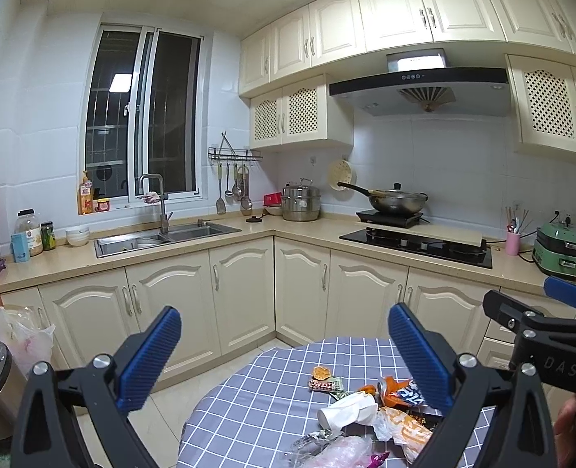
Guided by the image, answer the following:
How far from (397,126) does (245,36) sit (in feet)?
4.736

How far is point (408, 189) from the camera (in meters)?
1.424

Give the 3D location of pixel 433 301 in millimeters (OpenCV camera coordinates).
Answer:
(594, 272, 883)

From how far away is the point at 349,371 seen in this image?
1.507 feet

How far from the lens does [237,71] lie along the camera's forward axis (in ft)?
5.649

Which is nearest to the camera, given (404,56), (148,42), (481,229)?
(404,56)

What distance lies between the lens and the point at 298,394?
1.317ft

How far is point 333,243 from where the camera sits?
1.198 meters

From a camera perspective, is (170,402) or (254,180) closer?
(170,402)

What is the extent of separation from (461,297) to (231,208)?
1.651 meters

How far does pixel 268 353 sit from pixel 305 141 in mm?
1385

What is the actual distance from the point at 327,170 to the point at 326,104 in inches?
21.74

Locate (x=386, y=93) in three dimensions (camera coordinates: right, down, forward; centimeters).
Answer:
(49.6, -70.5, 106.2)

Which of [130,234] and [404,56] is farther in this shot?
[130,234]

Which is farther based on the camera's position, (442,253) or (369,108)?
(369,108)

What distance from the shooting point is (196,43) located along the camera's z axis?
1.486 metres

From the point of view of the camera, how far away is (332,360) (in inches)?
19.56

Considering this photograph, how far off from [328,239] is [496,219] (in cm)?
98.7

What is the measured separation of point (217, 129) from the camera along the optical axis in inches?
68.33

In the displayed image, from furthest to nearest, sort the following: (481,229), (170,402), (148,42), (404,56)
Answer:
1. (148,42)
2. (481,229)
3. (170,402)
4. (404,56)

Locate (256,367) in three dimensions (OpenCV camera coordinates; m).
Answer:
(-0.066, 0.281, 0.480)

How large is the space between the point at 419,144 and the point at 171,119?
5.467 feet

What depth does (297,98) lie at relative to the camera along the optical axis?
152.8cm
